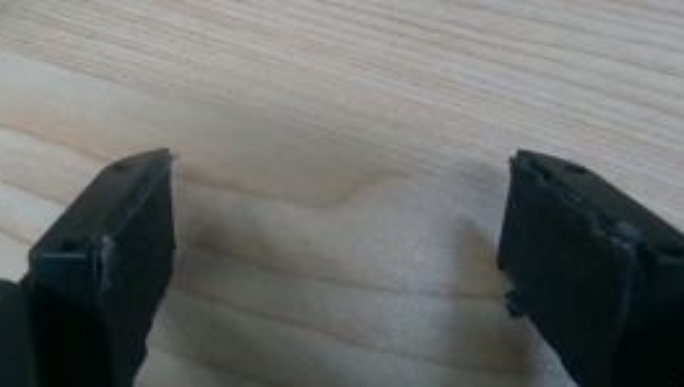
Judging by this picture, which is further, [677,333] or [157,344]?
[157,344]

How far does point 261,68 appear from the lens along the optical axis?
5.05 inches

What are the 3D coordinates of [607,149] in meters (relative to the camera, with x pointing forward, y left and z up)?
(0.126, -0.056, 0.010)

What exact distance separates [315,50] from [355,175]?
1.35 inches

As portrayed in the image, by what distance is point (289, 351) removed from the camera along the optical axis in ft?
0.33

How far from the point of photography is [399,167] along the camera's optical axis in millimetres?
119

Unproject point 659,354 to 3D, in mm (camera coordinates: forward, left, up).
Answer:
(71, -37, -19)

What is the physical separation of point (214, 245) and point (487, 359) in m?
0.05

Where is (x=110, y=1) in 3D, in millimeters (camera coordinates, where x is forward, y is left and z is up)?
(135, 58, 48)

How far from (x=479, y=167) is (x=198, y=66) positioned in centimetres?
6.6

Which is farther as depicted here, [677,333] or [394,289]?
[394,289]

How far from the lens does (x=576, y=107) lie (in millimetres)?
130

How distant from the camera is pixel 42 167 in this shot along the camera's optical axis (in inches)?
4.42

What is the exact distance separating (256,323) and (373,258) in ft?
0.08

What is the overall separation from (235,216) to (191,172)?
14 mm

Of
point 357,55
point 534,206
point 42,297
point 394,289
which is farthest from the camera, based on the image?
point 357,55

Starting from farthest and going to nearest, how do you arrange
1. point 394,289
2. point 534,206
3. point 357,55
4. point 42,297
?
1. point 357,55
2. point 394,289
3. point 534,206
4. point 42,297

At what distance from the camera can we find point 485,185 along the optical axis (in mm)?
119

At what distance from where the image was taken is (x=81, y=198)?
0.07m

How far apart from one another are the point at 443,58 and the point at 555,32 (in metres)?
0.03

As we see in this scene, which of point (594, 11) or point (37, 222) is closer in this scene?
point (37, 222)

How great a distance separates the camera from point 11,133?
115mm

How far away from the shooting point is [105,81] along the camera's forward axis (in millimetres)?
123
